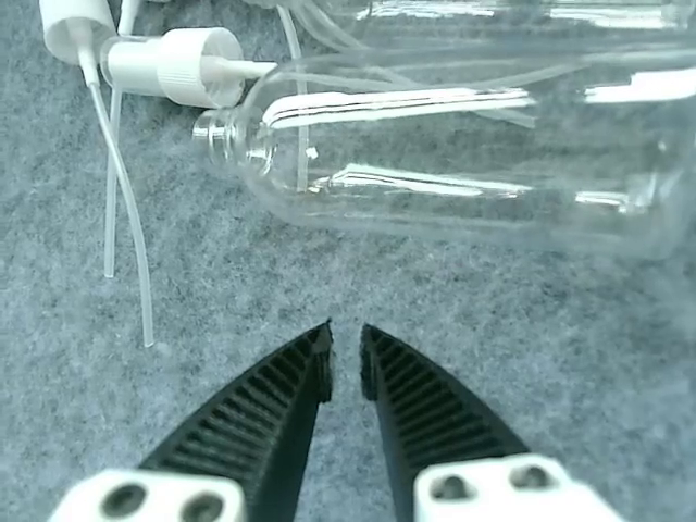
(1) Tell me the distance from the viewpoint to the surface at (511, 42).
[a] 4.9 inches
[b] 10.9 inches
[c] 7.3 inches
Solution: [a] 4.9 inches
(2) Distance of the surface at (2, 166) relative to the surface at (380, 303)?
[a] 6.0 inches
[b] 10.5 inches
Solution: [a] 6.0 inches
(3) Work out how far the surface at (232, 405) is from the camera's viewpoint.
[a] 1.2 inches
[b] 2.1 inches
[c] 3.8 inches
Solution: [c] 3.8 inches
